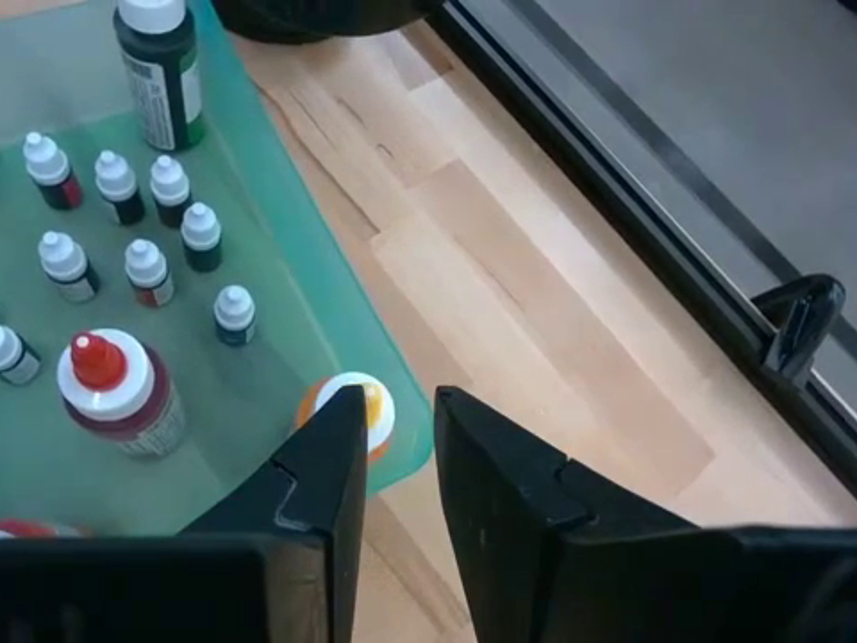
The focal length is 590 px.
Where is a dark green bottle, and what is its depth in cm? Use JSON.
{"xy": [166, 27], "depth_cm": 24.5}
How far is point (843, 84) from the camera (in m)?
1.797
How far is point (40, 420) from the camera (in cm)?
26.1
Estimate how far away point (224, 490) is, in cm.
26.5
